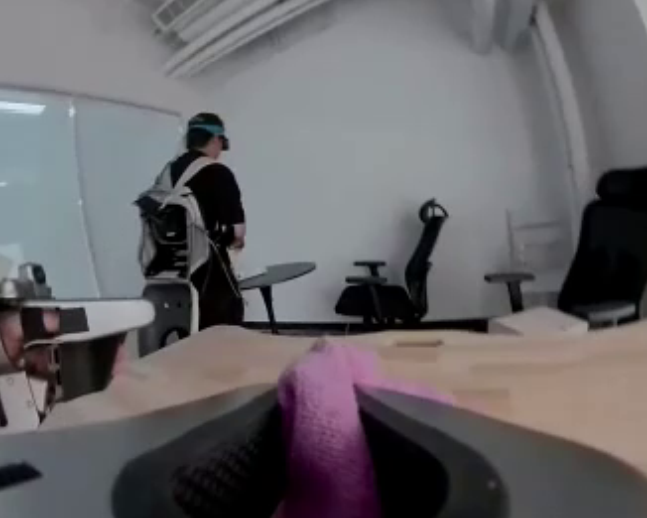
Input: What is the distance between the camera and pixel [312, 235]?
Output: Around 253.0 centimetres
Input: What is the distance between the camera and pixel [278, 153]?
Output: Around 253.1 centimetres
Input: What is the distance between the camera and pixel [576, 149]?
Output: Around 126.5 centimetres
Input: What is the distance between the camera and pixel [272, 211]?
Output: Around 265.2 centimetres
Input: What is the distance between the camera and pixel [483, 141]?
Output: Around 184.8 centimetres
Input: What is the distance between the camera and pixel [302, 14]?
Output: Around 220.2 centimetres
